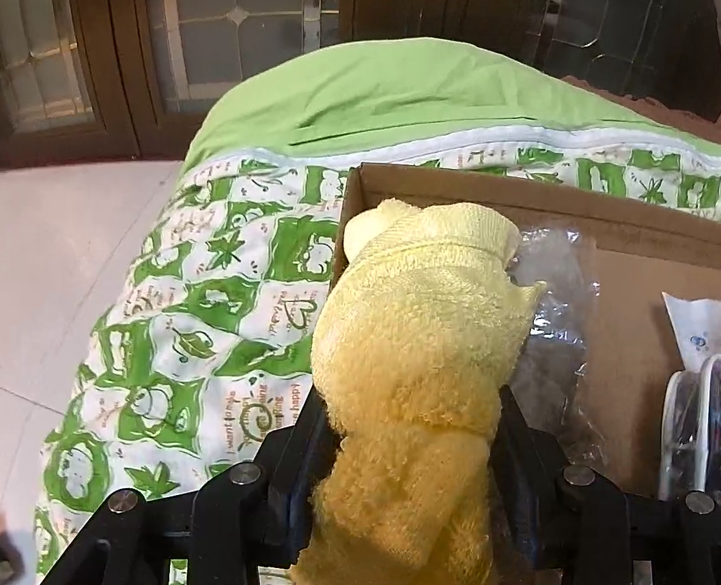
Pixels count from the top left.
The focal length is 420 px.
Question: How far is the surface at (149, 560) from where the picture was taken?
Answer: 6.2 centimeters

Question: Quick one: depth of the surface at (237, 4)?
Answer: 78.5 centimeters

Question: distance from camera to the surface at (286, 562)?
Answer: 6.5 centimeters

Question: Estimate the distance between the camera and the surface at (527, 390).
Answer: 14.4 centimeters

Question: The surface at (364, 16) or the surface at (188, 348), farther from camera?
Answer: the surface at (364, 16)

